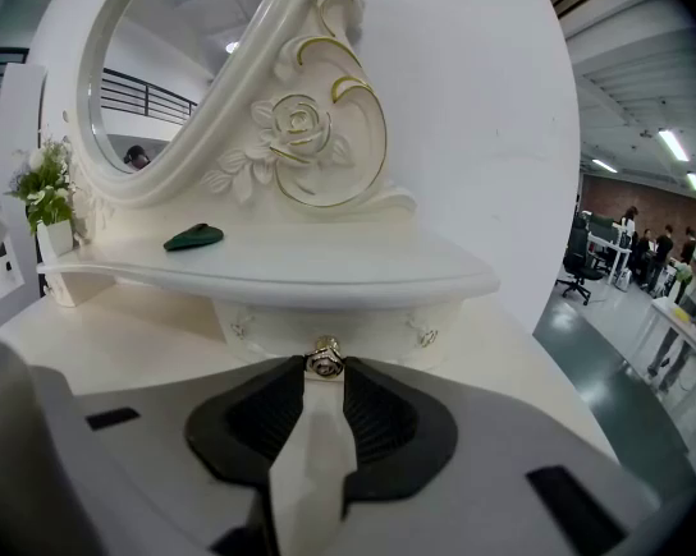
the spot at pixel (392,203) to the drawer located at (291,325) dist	0.155 metres
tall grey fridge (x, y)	Can't see any tall grey fridge
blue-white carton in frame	False
